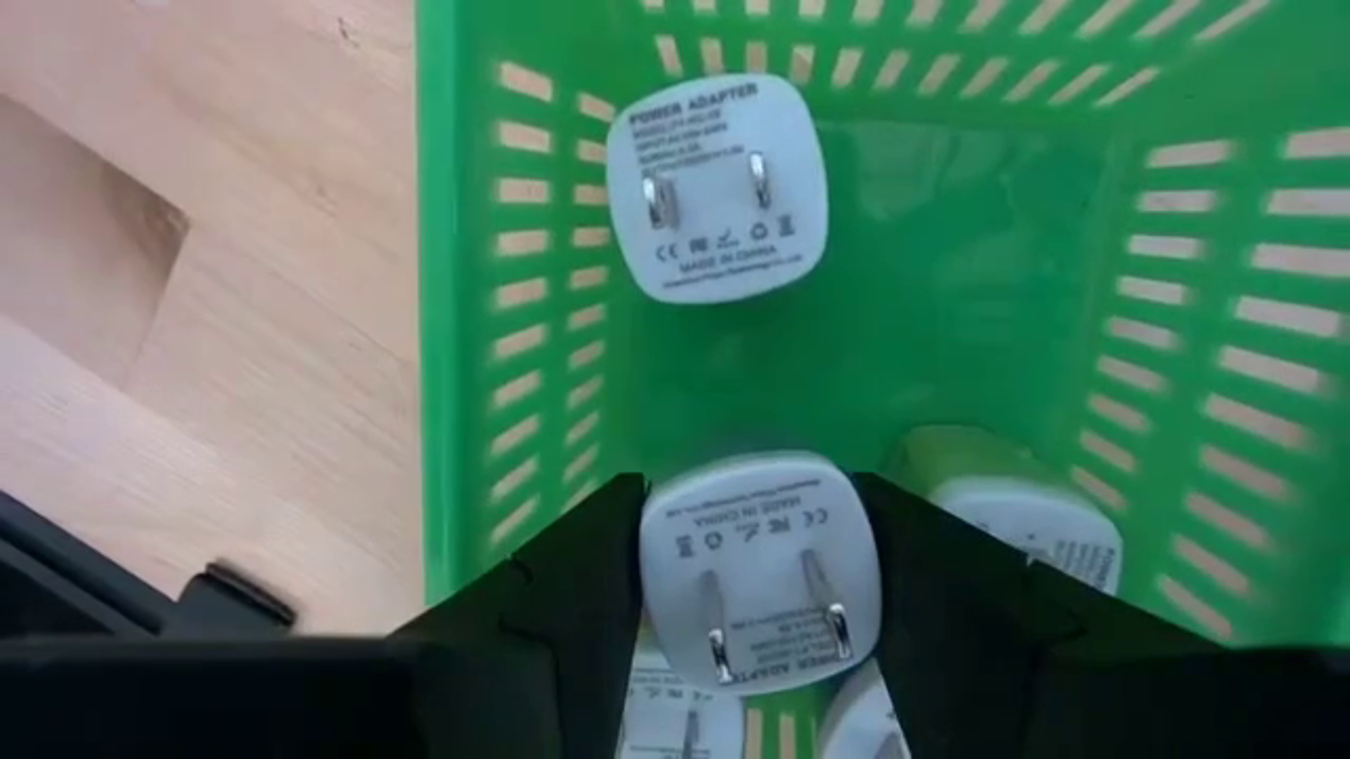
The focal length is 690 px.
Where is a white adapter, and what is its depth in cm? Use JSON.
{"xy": [714, 171], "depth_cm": 9.1}
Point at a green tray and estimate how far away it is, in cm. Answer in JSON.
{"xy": [1076, 294], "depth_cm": 12.4}
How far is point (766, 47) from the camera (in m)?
0.101
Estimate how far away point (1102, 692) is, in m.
0.051
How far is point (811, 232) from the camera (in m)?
0.092
